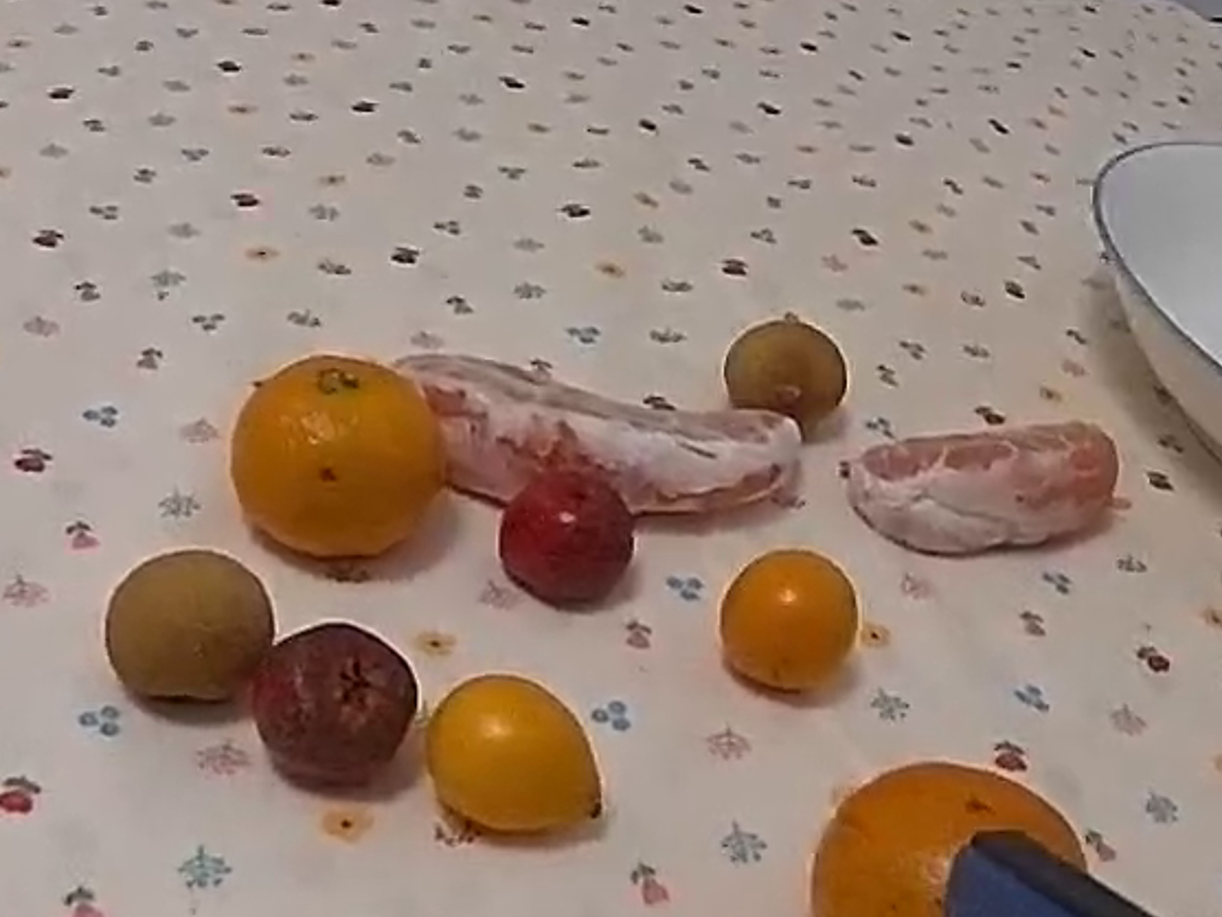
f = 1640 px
### Identify the one closer to the camera: the large orange @ (883, 858) or the dark red fruit @ (564, 542).
large orange

